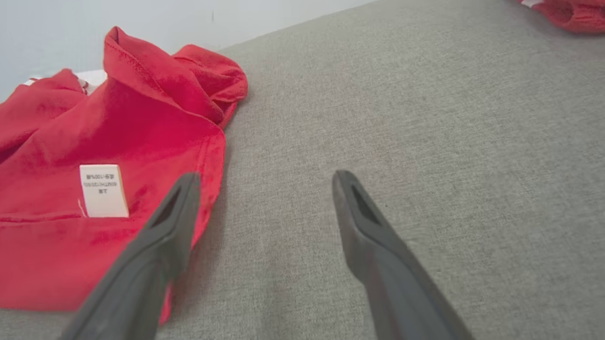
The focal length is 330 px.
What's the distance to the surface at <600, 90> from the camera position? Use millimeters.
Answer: The camera is 184 millimeters from the surface at <600, 90>.
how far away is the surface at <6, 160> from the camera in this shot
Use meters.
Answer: Estimated at 0.249 meters.
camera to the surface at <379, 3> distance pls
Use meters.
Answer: Estimated at 0.360 meters.
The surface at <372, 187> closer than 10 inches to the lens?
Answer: Yes
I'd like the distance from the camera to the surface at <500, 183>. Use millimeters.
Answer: The surface at <500, 183> sits about 161 millimeters away.
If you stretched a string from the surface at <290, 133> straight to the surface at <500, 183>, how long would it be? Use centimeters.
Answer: About 11.9 centimeters apart.
